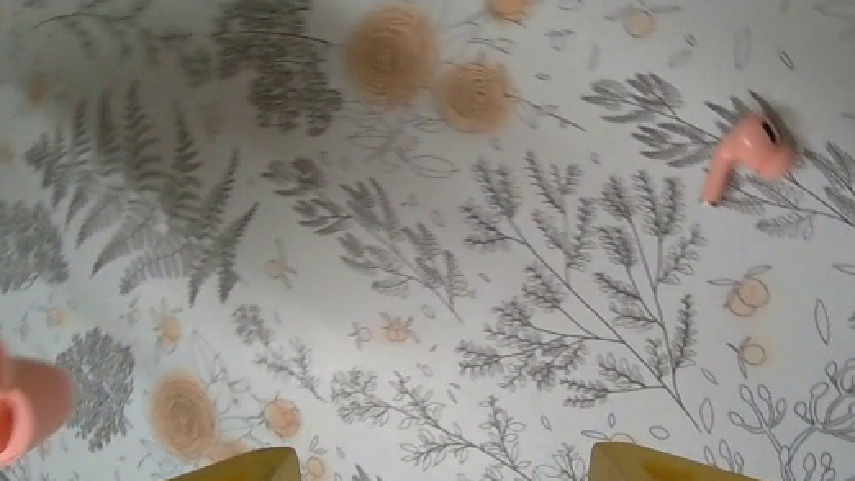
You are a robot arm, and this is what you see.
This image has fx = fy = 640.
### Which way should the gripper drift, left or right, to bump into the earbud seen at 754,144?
Right

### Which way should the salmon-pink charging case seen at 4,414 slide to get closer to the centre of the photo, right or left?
Right

